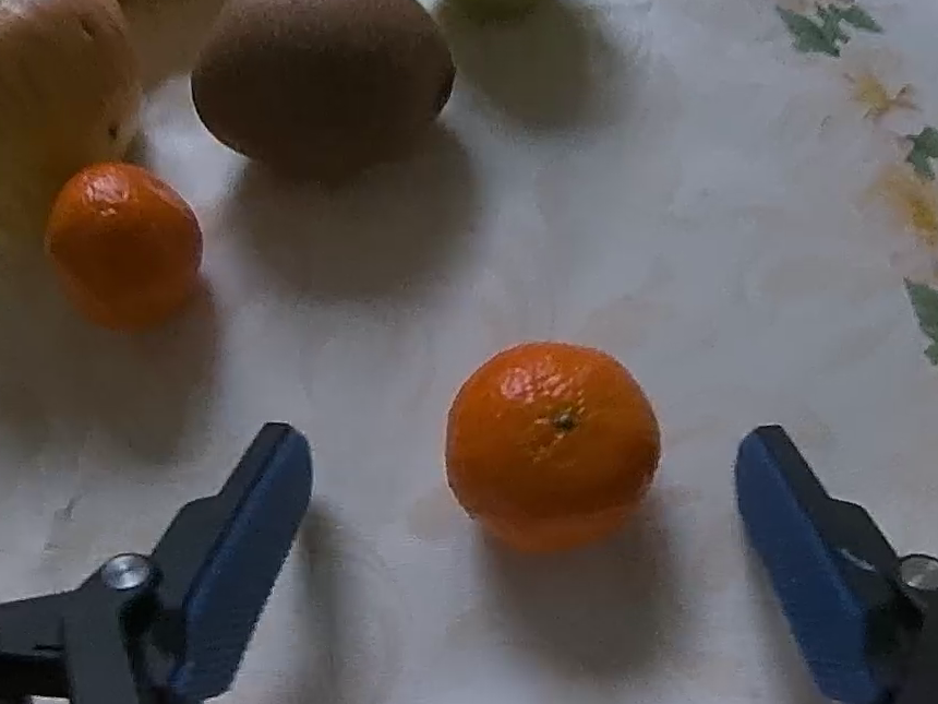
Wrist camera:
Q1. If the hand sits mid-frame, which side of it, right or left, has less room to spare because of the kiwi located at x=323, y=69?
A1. left

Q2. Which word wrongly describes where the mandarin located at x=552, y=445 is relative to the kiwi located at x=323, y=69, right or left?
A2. left

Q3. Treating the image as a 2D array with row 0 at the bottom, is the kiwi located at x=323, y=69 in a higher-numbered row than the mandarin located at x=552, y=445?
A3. yes

